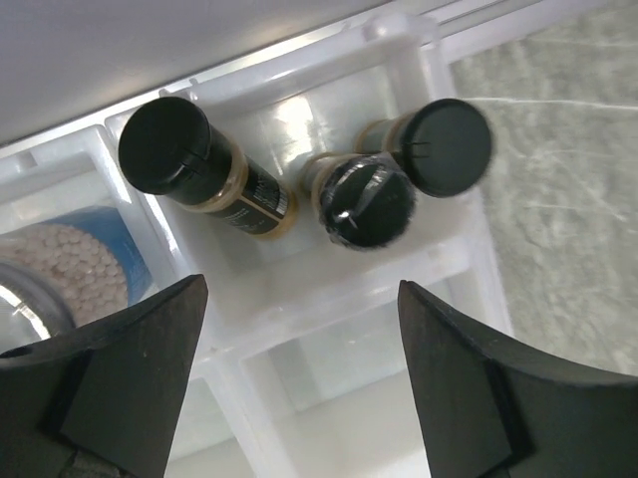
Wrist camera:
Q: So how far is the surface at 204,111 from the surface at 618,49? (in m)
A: approx. 0.289 metres
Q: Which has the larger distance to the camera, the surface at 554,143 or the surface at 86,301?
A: the surface at 554,143
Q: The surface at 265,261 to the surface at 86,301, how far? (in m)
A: approx. 0.140 metres
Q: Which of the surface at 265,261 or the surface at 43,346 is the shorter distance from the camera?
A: the surface at 43,346
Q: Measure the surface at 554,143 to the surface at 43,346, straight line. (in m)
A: approx. 0.319 metres
